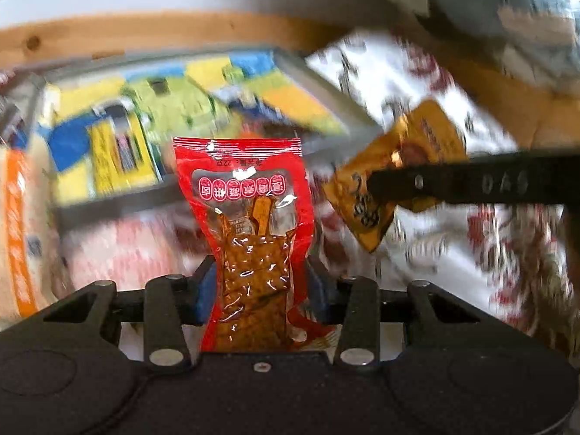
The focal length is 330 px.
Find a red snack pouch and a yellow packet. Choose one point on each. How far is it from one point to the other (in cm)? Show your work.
Red snack pouch: at (245, 190), depth ≈ 17.2 cm
Yellow packet: at (424, 135), depth ≈ 17.4 cm
Offset in the image plane ≈ 10.9 cm
Depth offset = 17.4 - 17.2 = 0.2 cm
Total distance = √(offset in the image plane² + depth offset²) = √(10.9² + 0.2²) = 10.9 cm
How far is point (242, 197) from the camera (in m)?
0.17
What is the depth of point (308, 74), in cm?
42.1
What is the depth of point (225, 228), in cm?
16.0
